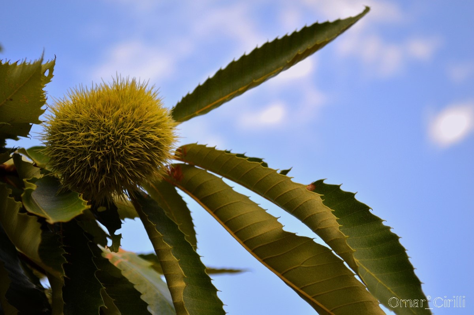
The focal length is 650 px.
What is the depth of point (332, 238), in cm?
29.5
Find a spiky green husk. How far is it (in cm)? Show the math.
Position in the image: (109, 137)
Opposite edges: (47, 154), (172, 120)
Span in pixels = √((172 - 47)² + (154 - 120)²) = 130 px
Actual span ≈ 6.3 cm
Distance from the camera = focal length · actual span / span in pixels = 650 · 6.3 / 130 = 31.5 cm
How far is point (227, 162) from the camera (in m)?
0.332
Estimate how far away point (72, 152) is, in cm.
30.8
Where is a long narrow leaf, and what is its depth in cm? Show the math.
Position in the image: (259, 66)
Opposite edges: (172, 115), (367, 7)
Span in pixels = √((367 - 172)² + (115 - 7)²) = 223 px
Actual span ≈ 12.6 cm
Distance from the camera = focal length · actual span / span in pixels = 650 · 12.6 / 223 = 36.7 cm
